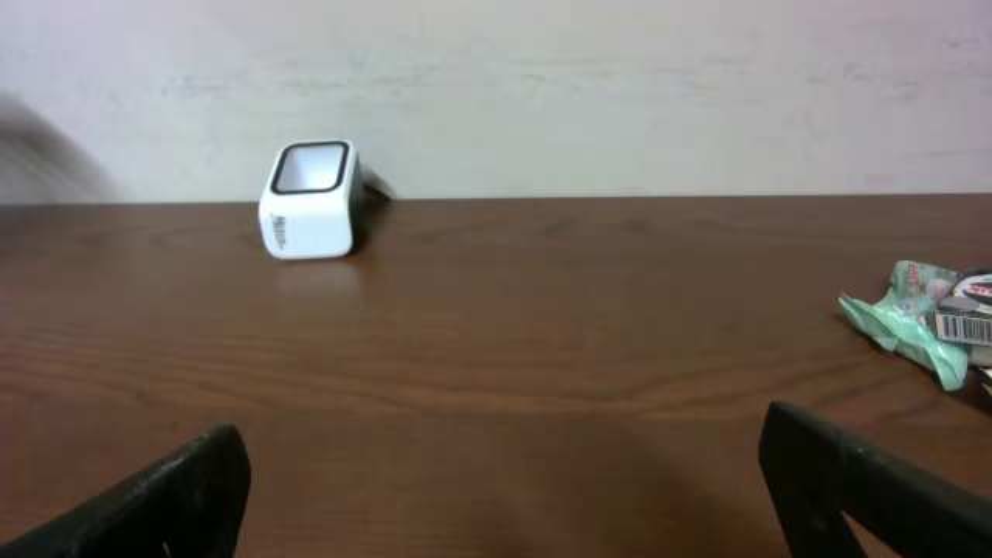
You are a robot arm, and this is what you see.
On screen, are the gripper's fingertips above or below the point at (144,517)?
Above.
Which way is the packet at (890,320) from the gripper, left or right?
Right.
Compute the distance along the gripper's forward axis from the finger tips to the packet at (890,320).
0.224 m.
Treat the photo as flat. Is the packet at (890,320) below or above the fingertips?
Above.
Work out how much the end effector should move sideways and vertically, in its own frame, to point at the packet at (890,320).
Right by 0.268 m / down by 0.095 m.
